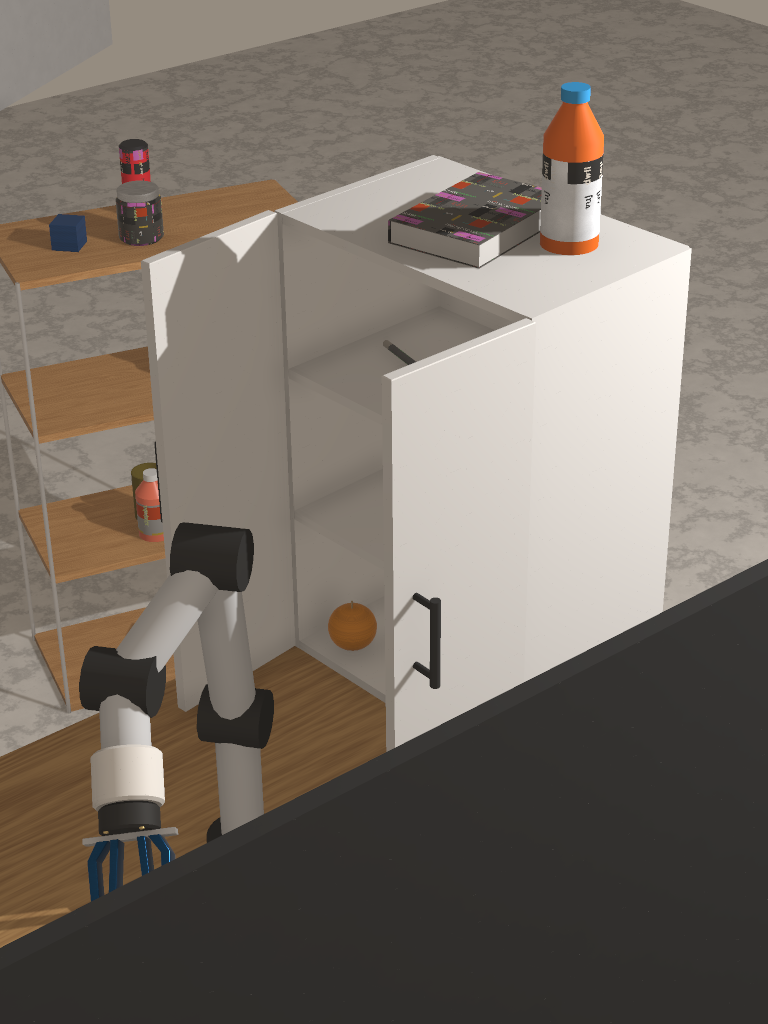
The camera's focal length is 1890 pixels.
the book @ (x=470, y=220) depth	2.0 m
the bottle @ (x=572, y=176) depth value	1.9 m
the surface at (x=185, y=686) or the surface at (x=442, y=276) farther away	the surface at (x=185, y=686)
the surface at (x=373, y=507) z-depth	2.3 m
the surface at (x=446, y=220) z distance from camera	2.0 m
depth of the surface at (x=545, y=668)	2.1 m
